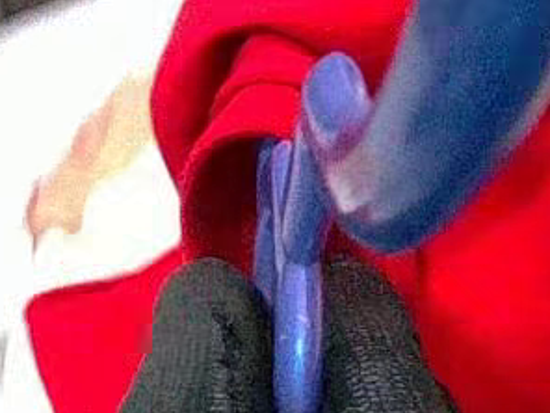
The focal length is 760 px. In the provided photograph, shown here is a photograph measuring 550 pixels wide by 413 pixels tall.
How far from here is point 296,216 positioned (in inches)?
2.67

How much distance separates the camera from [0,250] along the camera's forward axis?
0.46 metres

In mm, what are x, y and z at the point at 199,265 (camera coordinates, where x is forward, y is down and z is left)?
(80, 6, 8)

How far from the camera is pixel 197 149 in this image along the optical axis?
3.80 inches

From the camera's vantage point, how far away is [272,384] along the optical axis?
67mm

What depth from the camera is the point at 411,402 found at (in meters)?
0.06

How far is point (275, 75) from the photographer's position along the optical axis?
0.10m

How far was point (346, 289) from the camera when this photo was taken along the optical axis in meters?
0.08

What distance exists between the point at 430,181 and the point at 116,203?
30.4 centimetres

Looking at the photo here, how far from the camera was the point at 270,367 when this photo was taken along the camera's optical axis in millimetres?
68

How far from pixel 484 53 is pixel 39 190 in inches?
14.65

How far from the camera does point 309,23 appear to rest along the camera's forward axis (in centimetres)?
11.4

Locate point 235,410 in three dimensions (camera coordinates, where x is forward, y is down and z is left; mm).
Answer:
(61, 17, 3)

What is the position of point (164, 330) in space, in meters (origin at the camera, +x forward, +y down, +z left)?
(0.072, 0.012, 0.011)
